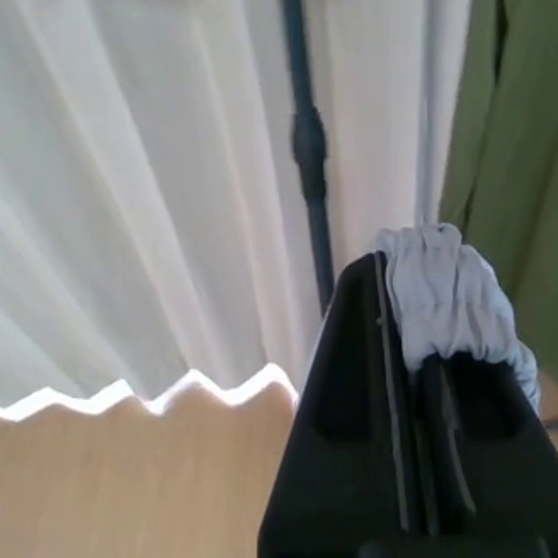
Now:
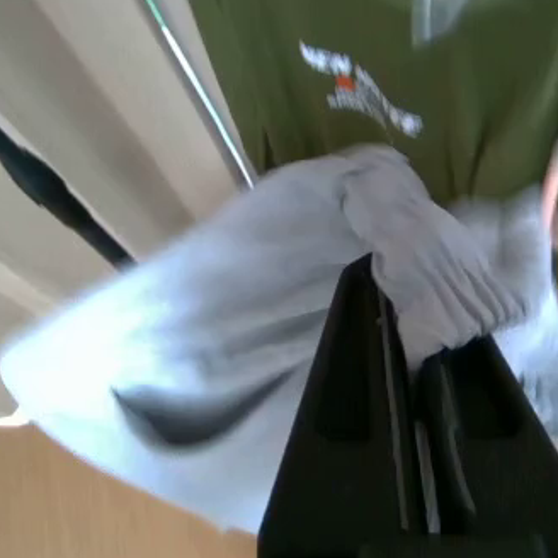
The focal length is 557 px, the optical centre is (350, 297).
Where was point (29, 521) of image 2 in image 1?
[63, 509]
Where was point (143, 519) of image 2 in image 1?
[175, 551]
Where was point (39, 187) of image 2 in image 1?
[313, 152]
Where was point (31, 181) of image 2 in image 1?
[311, 142]
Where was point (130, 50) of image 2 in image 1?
[401, 81]
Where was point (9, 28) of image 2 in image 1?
[314, 30]
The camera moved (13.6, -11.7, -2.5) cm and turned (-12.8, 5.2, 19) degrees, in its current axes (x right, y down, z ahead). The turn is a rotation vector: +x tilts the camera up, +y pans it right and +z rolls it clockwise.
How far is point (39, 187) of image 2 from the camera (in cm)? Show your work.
Same point in image 1: (313, 152)
Lens distortion: small
Corrected for the turn = (313, 152) rotated by (12.8, -5.2, -19) degrees = (185, 39)
Parallax in y = 39 − 187 = -148 px
Pixels from centre = 39 − 297 = -258 px
Depth = (focal length × move down − pixels from centre × move ahead) ÷ parallax = (557 × (-11.7) − (-258) × (-2.5)) ÷ (-148) = (-6516.9 − 645) ÷ (-148) = -7161.9 ÷ (-148) = 48.4 cm
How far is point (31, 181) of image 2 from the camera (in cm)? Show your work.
Same point in image 1: (311, 142)
Lens distortion: small
Corrected for the turn = (311, 142) rotated by (12.8, -5.2, -19) degrees = (179, 28)
Parallax in y = 28 − 181 = -153 px
Pixels from centre = 28 − 297 = -269 px
Depth = (focal length × move down − pixels from centre × move ahead) ÷ parallax = (557 × (-11.7) − (-269) × (-2.5)) ÷ (-153) = (-6516.9 − 672.5) ÷ (-153) = -7189.4 ÷ (-153) = 47.0 cm
